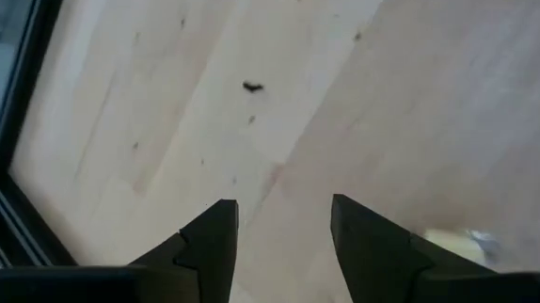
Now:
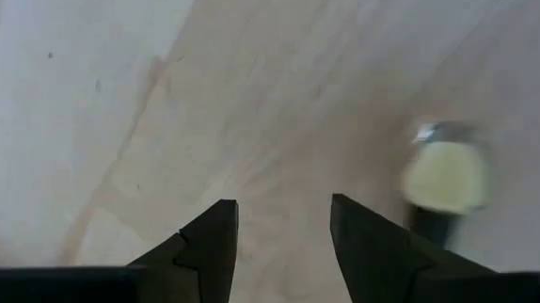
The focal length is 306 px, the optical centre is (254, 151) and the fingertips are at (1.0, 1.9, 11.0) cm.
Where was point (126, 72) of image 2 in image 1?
[254, 173]
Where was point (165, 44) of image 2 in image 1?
[283, 155]
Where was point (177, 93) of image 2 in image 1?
[289, 188]
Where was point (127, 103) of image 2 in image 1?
[252, 193]
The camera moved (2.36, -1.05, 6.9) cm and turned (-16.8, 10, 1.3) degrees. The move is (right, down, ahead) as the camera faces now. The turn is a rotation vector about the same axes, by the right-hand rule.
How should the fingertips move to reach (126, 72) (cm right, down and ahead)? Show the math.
In image 1: (254, 173)
Lens distortion: small
Corrected for the turn = (254, 173) rotated by (16.8, -10, -1.3) degrees = (199, 82)
Parallax in x = 199 - 126 = 73 px
Pixels from centre = 199 - 254 = -55 px
Depth = (focal length * move right - pixels from centre * move ahead) / parallax = (306 * 2.36 - (-55) * 6.9) / 73 = (722.16 - (-379.5)) / 73 = 1101.66 / 73 = 15.1 cm
Right of the camera = (x - centre x) * depth / focal length = (126 - 254) * 15.1 / 306 = -6.3 cm
Down from the camera = (y - centre y) * depth / focal length = (72 - 151) * 15.1 / 306 = -3.9 cm
From the fingertips = (right, down, depth) - fingertips = (-6.3, -3.9, 15.1) - (1.0, 1.9, 11.0) = (-7.3, -5.8, 4.1) cm
Would closing now pinch that exact spot? no
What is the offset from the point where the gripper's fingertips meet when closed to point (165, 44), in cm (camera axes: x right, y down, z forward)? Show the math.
In image 1: (283, 155)
Lens distortion: small
Corrected for the turn = (283, 155) rotated by (16.8, -10, -1.3) degrees = (228, 63)
Parallax in x = 228 - 165 = 63 px
Pixels from centre = 228 - 254 = -26 px
Depth = (focal length * move right - pixels from centre * move ahead) / parallax = (306 * 2.36 - (-26) * 6.9) / 63 = (722.16 - (-179.4)) / 63 = 901.56 / 63 = 14.3 cm
Right of the camera = (x - centre x) * depth / focal length = (165 - 254) * 14.3 / 306 = -4.2 cm
Down from the camera = (y - centre y) * depth / focal length = (44 - 151) * 14.3 / 306 = -5.0 cm
From the fingertips = (right, down, depth) - fingertips = (-4.2, -5.0, 14.3) - (1.0, 1.9, 11.0) = (-5.2, -6.9, 3.3) cm
Would closing now pinch that exact spot? no
